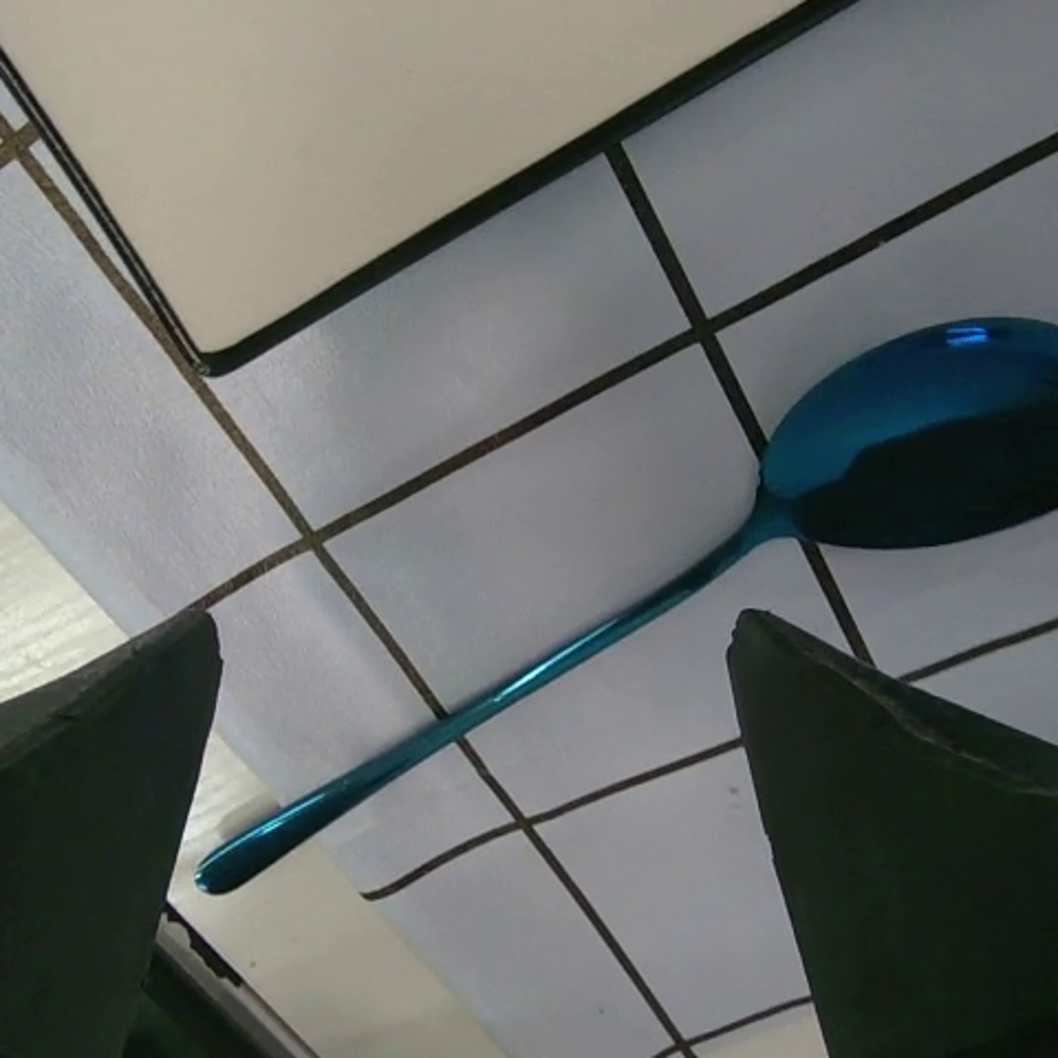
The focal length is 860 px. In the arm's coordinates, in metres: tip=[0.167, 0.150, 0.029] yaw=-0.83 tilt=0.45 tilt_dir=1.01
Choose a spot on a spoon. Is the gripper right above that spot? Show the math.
Spoon: pixel (968, 428)
Where the gripper would land: (485, 570)
Offset right in the picture ≈ 0.081 m
Offset up in the picture ≈ 0.033 m
Picture right, in the arm's axes = (cos(yaw), sin(yaw)) = (cos(-0.83), sin(-0.83)) = (0.675, -0.738)
Picture up, in the arm's axes = (-sin(yaw), cos(yaw)) = (0.738, 0.675)
Move = offset right × picture right + offset up × picture up = 0.081 × (0.675, -0.738) + 0.033 × (0.738, 0.675) = (0.079, -0.038) m
New position = tip + move = (0.167, 0.150) + (0.079, -0.038) = (0.246, 0.112) m
Length of the move = √(0.079² + (-0.038)²) = 0.088 m
Lined up (within 0.02 m)? 0.088 ≥ 0.02, so no
